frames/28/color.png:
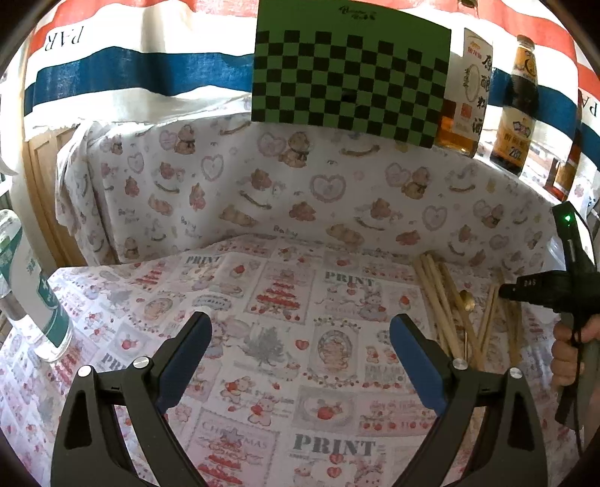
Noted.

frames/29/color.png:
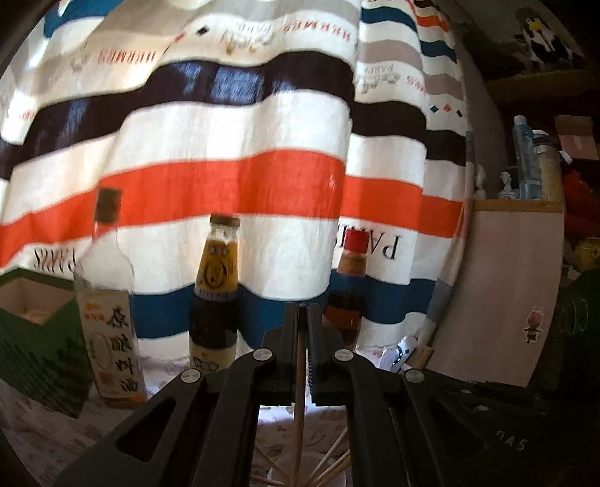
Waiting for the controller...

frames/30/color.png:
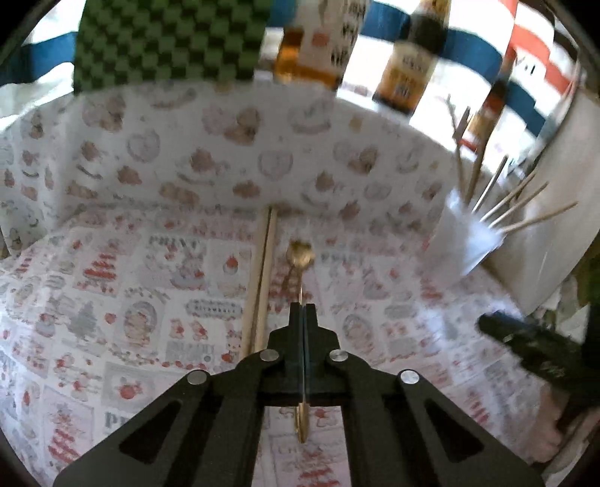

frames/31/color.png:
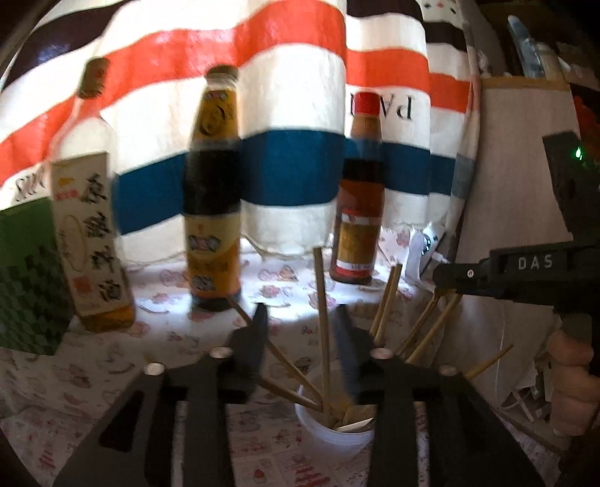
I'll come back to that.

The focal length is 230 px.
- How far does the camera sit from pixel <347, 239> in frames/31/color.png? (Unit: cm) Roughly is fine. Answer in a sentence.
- From the lens, pixel <347, 239> in frames/31/color.png is about 28 cm away.
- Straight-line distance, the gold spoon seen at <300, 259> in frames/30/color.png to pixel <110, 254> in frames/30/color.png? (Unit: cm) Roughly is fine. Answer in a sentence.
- The actual distance between the gold spoon seen at <300, 259> in frames/30/color.png and pixel <110, 254> in frames/30/color.png is close to 19 cm.
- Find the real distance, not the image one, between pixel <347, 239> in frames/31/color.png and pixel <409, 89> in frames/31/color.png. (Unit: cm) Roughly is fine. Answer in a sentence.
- The estimated distance from pixel <409, 89> in frames/31/color.png to pixel <347, 239> in frames/31/color.png is 22 cm.
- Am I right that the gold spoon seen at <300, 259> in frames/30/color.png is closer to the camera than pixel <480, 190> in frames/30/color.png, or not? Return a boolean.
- True
